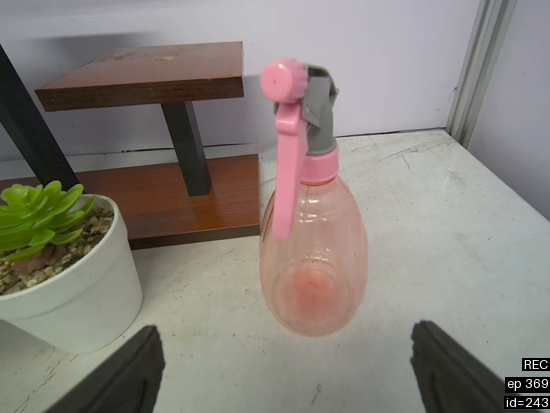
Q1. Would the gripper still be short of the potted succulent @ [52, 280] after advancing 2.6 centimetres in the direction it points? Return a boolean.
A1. true

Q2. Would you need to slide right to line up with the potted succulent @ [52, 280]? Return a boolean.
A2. false

